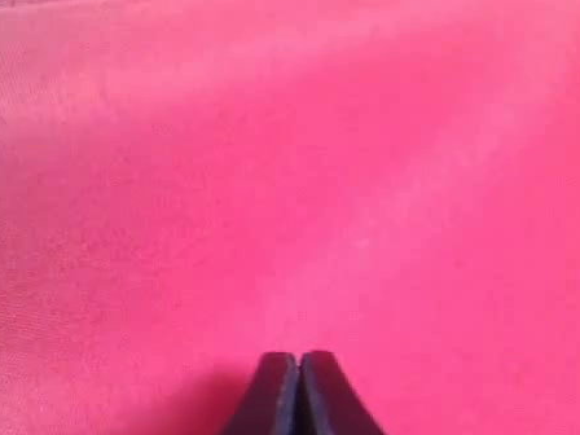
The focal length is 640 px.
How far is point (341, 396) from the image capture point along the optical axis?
9.7 cm

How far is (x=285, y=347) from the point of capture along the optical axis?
13.5cm

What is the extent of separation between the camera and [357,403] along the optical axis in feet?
0.313

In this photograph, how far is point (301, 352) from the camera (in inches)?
5.32
